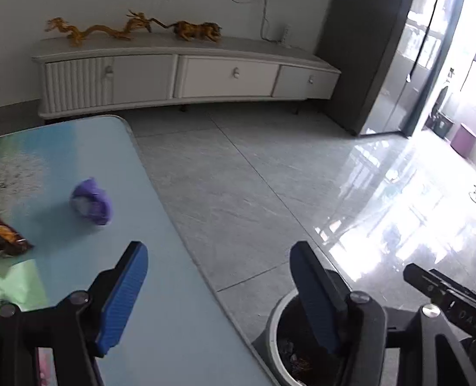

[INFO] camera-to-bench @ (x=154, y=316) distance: 0.206 m
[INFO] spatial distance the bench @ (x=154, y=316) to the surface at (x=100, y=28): 1.209 m
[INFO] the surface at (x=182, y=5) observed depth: 1.086 m
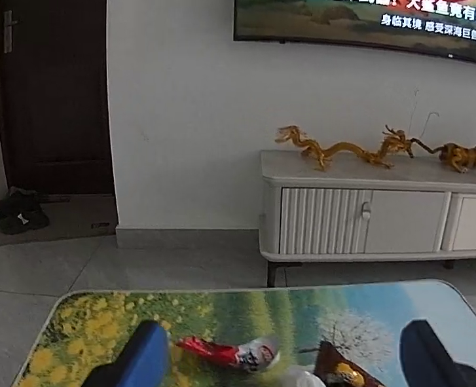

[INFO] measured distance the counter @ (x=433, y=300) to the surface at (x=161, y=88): 1.202 m
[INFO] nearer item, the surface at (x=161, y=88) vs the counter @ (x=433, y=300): the counter @ (x=433, y=300)
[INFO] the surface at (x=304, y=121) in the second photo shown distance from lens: 1.413 m
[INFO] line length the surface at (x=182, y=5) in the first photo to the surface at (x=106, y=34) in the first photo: 0.424 m
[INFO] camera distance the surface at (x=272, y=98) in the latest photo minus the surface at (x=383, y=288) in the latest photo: 0.859 m
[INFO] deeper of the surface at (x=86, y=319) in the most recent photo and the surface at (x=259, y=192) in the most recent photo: the surface at (x=259, y=192) in the most recent photo
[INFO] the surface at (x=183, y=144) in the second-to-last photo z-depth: 1.174 m
